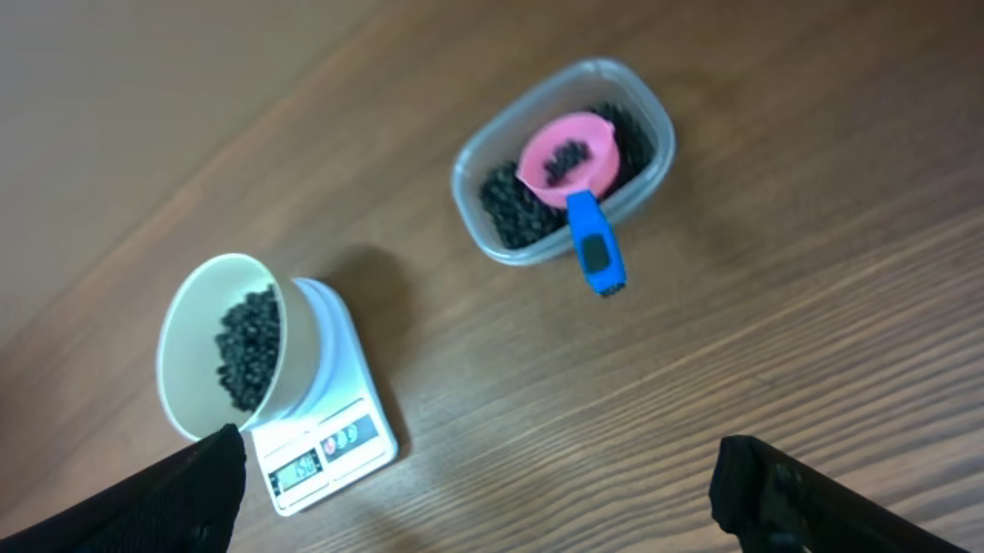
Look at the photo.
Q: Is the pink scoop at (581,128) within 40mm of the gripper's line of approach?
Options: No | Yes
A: No
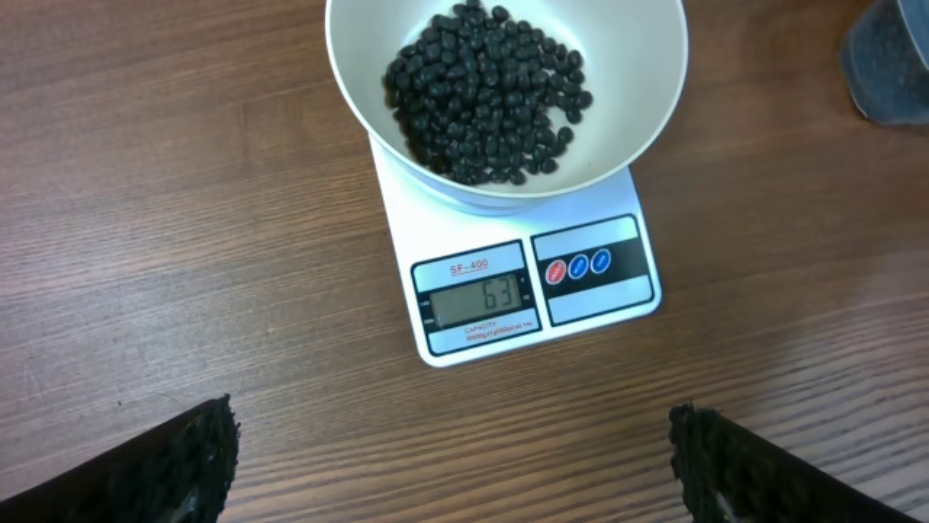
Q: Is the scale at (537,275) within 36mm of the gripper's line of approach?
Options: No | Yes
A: No
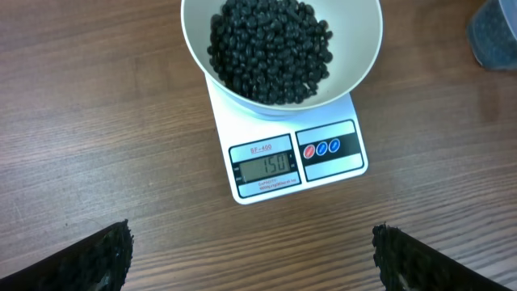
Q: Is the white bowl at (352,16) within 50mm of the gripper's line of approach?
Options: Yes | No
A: No
